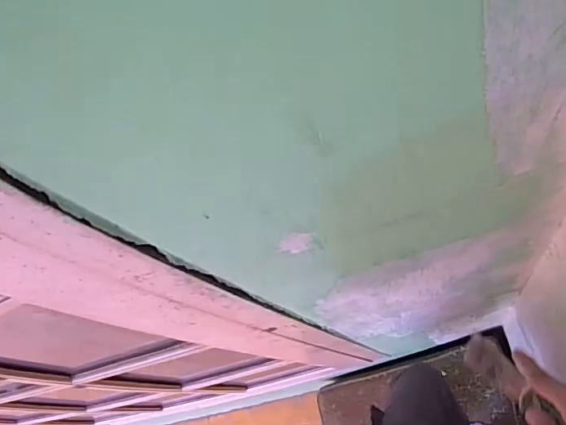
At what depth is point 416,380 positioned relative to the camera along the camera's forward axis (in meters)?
0.82

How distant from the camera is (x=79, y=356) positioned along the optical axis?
0.61m

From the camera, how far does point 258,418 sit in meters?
1.71

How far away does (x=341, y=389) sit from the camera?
1.34 m

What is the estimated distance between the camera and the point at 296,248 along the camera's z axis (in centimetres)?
37.4

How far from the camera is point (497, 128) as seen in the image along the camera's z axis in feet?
0.86
